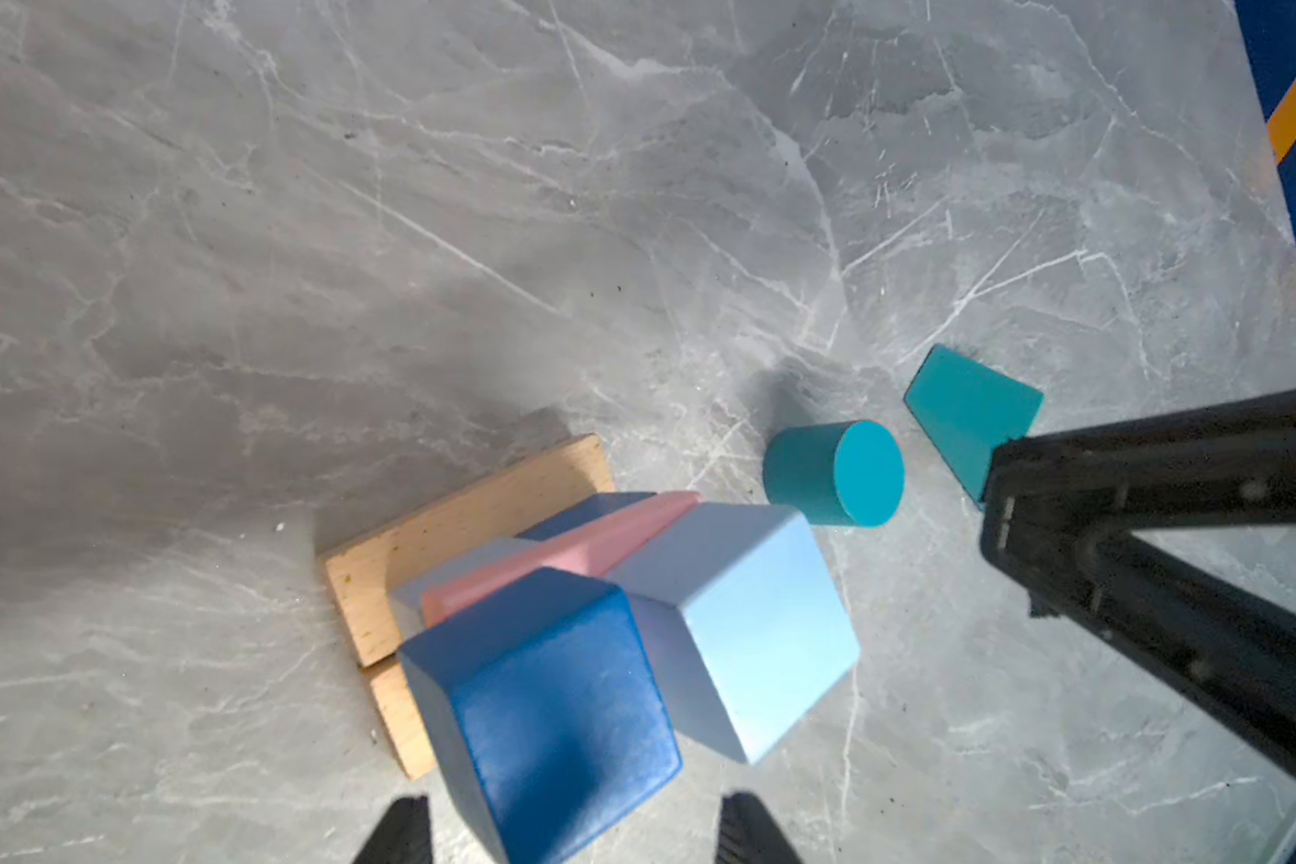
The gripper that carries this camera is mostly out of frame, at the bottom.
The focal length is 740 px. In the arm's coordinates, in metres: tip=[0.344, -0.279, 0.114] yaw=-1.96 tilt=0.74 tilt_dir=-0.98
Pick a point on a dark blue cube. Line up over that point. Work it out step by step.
Dark blue cube: pixel (552, 719)
Where the gripper would land: (538, 816)
Gap right in the image: about 0.002 m
Gap up in the image: about 0.012 m
Image right, in the arm's axes = (cos(yaw), sin(yaw)) = (cos(-1.96), sin(-1.96)) = (-0.379, -0.925)
Image up, in the arm's axes = (-sin(yaw), cos(yaw)) = (0.925, -0.379)
Move = gap right * image right + gap up * image up = 0.002 * (-0.379, -0.925) + 0.012 * (0.925, -0.379) = (0.010, -0.006) m
Goal = tip + move = (0.344, -0.279) + (0.010, -0.006) = (0.354, -0.285) m
Distance to move = sqrt(0.010^2 + (-0.006)^2) = 0.012 m
Lined up already (within 0.02 m)? 0.012 < 0.02, so yes
